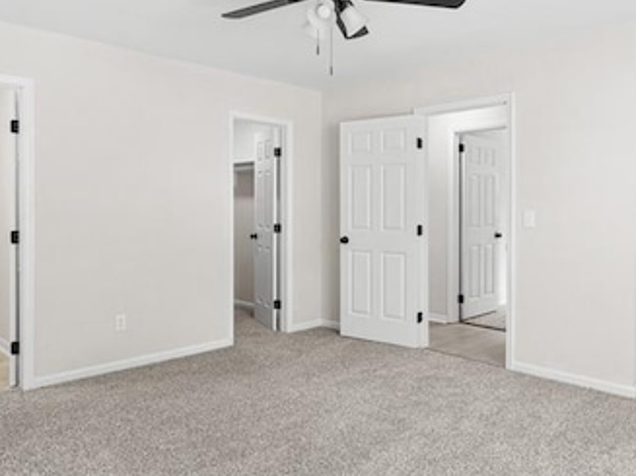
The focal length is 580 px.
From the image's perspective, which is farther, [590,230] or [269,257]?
[269,257]

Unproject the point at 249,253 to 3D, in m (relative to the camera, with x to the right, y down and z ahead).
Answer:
(-0.81, 0.18, 7.09)

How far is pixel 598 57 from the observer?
12.2 feet

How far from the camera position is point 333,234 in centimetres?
578

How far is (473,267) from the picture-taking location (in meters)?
6.17

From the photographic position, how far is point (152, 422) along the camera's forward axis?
339 centimetres

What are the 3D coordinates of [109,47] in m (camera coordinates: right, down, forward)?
(-1.52, -1.41, 4.28)

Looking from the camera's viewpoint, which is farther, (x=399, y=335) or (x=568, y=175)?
(x=399, y=335)

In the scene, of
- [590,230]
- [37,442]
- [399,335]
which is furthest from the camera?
[399,335]

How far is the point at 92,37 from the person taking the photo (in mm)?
4088

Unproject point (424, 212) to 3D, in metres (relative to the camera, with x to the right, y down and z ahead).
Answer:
(0.92, -0.22, 4.89)

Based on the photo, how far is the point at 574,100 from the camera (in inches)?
153

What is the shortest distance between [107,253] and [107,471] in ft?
6.33

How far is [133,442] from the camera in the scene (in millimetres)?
3117

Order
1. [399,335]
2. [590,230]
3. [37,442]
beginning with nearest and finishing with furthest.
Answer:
[37,442] < [590,230] < [399,335]

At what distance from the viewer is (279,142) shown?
5.60m

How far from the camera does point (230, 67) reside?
4.82m

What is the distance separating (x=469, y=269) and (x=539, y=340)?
201 cm

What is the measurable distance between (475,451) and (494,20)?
2.57 m

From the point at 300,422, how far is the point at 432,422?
752mm

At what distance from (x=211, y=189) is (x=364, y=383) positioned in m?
2.08

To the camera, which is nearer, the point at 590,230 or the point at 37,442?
the point at 37,442

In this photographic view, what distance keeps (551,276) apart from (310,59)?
248 centimetres
